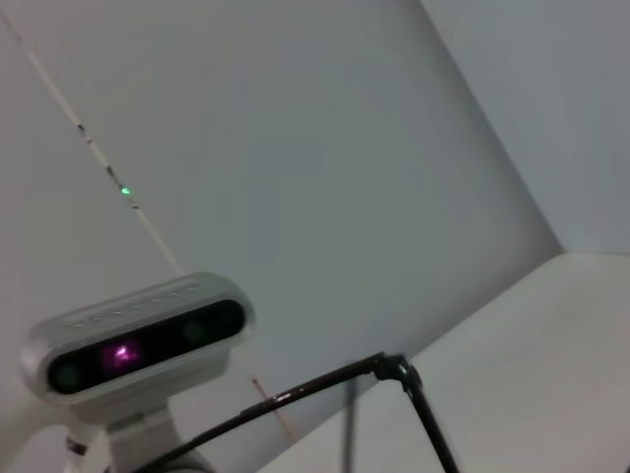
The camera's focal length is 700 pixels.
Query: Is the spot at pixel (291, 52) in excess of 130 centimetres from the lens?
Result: No.
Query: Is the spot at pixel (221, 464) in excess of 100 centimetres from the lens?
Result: No.
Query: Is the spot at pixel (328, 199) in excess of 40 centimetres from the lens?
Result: Yes.
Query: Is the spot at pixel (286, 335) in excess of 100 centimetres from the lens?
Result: No.
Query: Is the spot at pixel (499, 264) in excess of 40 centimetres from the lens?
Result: Yes.
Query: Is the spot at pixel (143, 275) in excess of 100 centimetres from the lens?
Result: No.
